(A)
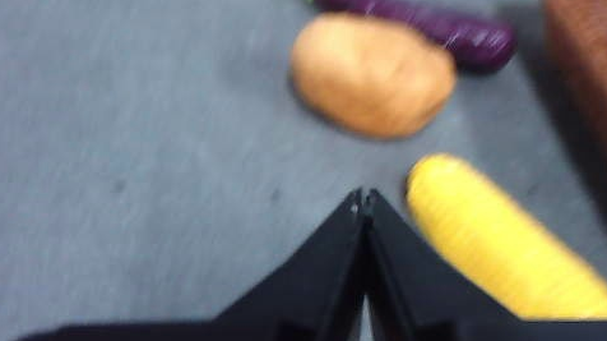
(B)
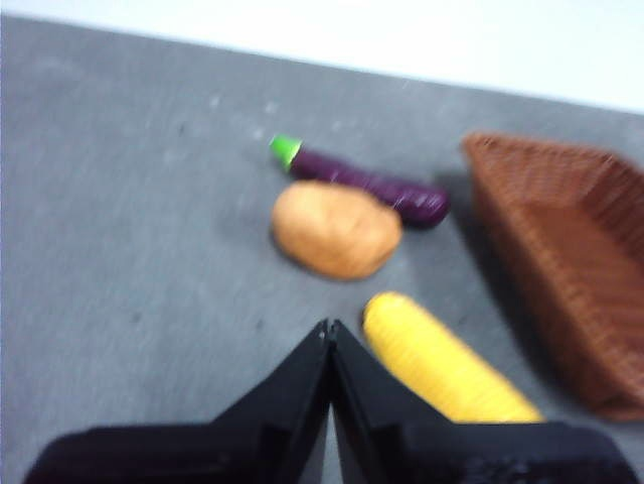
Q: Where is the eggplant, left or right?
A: right
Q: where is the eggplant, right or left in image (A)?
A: right
